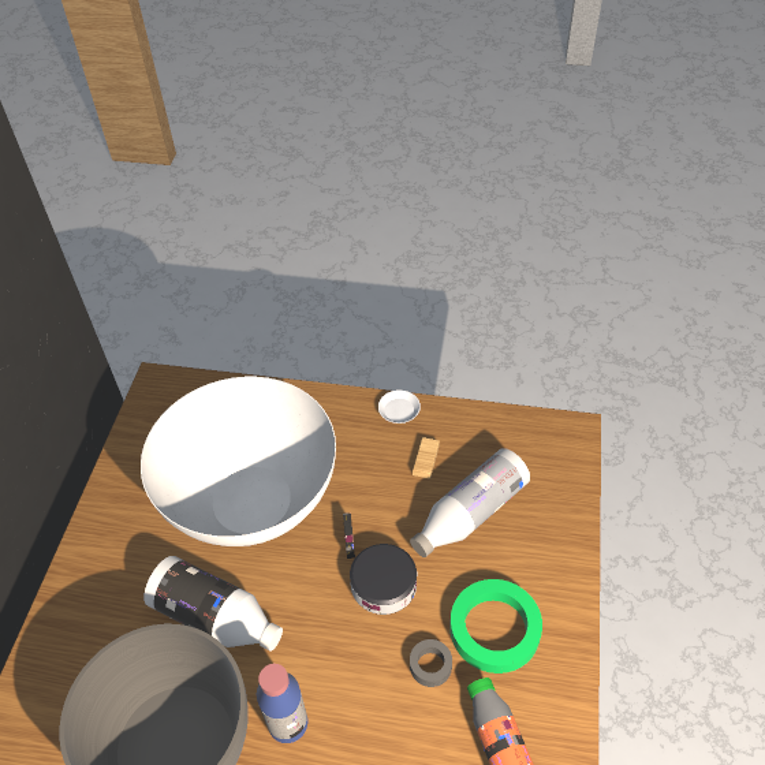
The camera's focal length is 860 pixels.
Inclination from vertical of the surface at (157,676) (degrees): 21
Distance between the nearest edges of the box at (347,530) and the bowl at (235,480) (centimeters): 4
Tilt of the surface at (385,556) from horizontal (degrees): 0
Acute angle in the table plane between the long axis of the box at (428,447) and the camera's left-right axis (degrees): 75
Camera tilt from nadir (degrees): 40
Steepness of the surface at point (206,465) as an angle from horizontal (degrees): 48
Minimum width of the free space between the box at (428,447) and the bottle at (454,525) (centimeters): 5
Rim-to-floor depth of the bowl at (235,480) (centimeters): 12
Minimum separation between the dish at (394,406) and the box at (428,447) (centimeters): 4
